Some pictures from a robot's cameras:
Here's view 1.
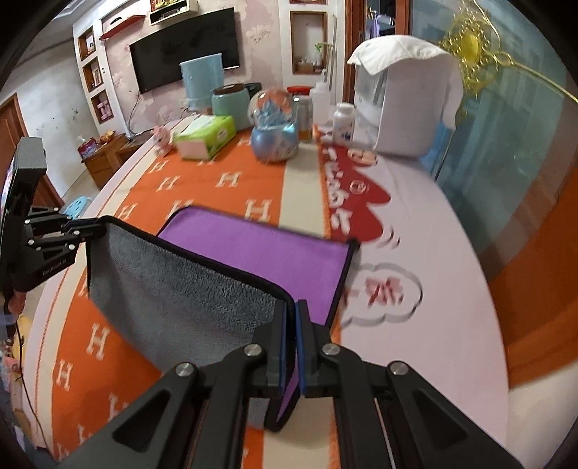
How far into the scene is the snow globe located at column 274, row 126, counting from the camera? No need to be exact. 39 cm
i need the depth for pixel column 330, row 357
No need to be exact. 7 cm
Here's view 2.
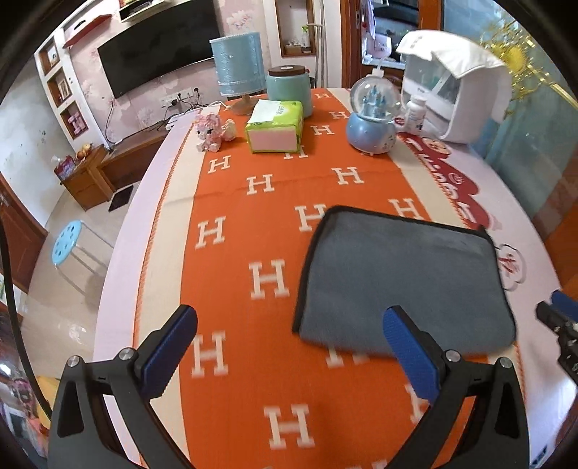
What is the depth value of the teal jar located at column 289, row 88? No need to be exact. 42 cm
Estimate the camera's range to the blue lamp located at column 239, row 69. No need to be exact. 43 cm
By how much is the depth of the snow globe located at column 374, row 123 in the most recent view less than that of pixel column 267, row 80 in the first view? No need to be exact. 123 cm
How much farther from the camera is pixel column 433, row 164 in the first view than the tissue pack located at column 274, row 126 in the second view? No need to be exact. 7 cm
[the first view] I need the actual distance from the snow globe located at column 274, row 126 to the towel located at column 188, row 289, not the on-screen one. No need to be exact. 36 cm
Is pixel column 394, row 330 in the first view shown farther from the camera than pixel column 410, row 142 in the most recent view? no
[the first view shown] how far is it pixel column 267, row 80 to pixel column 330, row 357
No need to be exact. 218 cm
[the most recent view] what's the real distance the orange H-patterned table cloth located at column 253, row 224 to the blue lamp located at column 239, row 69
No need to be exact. 45 cm
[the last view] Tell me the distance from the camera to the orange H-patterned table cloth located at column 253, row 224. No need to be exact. 32 cm
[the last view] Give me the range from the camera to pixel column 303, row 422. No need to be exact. 17 cm
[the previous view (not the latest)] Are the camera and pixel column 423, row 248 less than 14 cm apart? no
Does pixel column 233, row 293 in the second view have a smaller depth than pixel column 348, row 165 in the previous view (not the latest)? yes
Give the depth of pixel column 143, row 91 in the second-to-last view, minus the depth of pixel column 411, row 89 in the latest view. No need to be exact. 101 cm
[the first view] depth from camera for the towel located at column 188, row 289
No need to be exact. 16 cm
